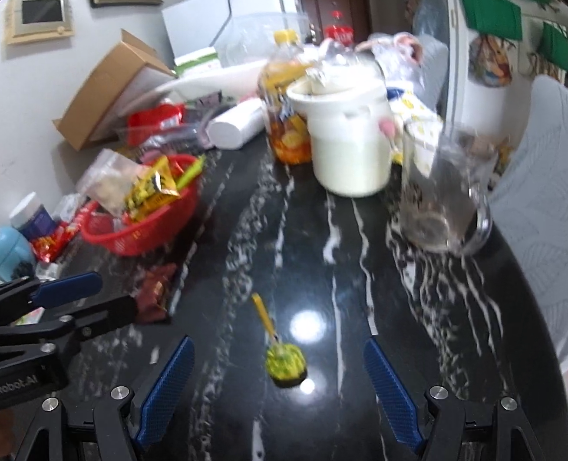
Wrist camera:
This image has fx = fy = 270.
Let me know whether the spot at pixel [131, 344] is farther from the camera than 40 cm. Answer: nope
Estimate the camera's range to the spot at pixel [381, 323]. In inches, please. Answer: ~7.5 in
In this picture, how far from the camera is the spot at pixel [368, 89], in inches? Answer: ~8.5 in
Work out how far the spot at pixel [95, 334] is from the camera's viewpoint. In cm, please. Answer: ~10.6 cm
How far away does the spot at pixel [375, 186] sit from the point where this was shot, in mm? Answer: ~295 mm
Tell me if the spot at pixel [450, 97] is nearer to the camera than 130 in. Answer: yep
